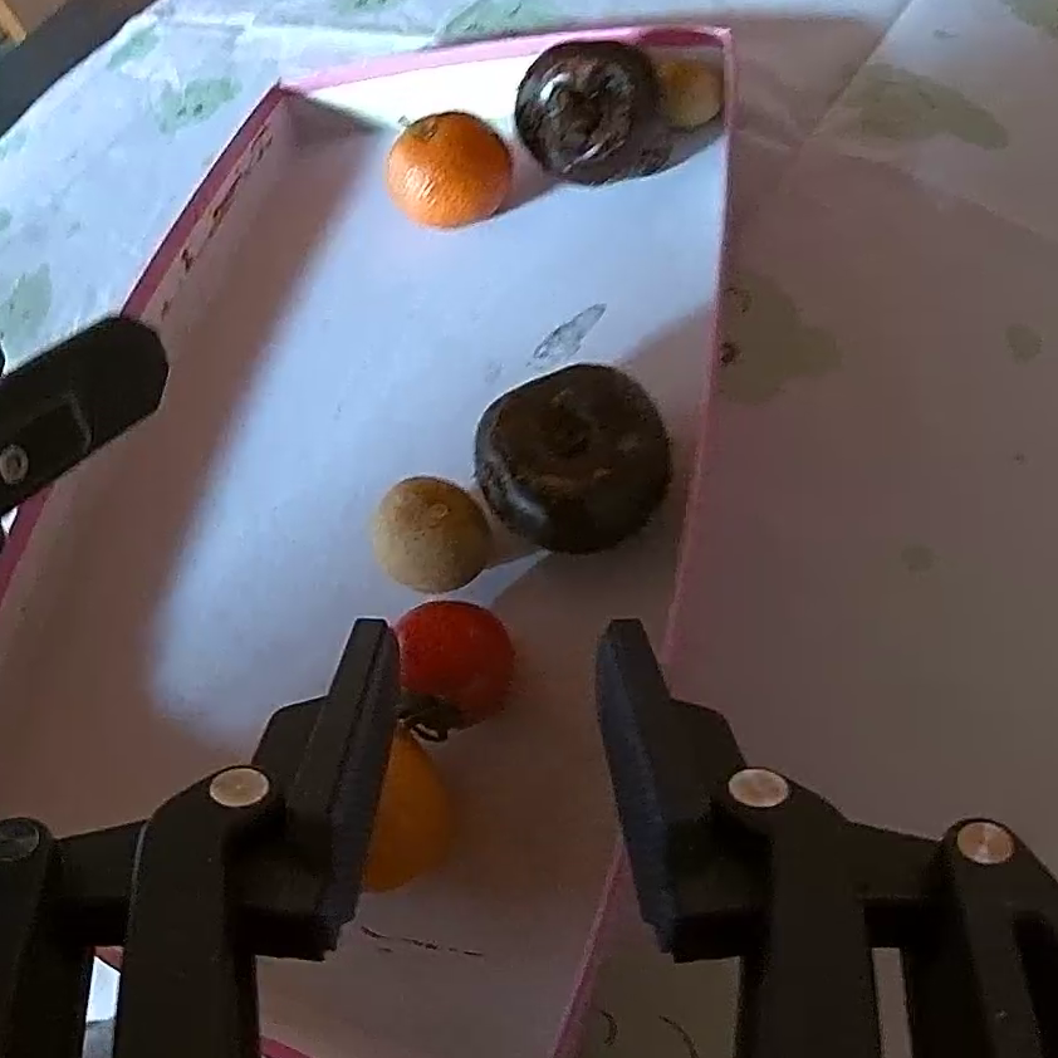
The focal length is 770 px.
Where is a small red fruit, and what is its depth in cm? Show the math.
Pixel: (452, 643)
Endpoints: (450, 600), (461, 726)
Size in pixels = √((461 - 450)² + (726 - 600)²) = 126 px
True size ≈ 2.6 cm
Depth = focal length · true size / size in pixels = 770 · 2.6 / 126 = 15.9 cm
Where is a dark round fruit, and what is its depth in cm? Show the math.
Pixel: (572, 450)
Endpoints: (488, 504), (660, 418)
Size in pixels = √((660 - 488)² + (504 - 418)²) = 192 px
True size ≈ 4.1 cm
Depth = focal length · true size / size in pixels = 770 · 4.1 / 192 = 16.4 cm
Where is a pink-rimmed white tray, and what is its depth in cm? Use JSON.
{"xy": [187, 587], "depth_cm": 20.3}
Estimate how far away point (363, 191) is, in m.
0.273
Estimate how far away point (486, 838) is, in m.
0.148
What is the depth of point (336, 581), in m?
0.191
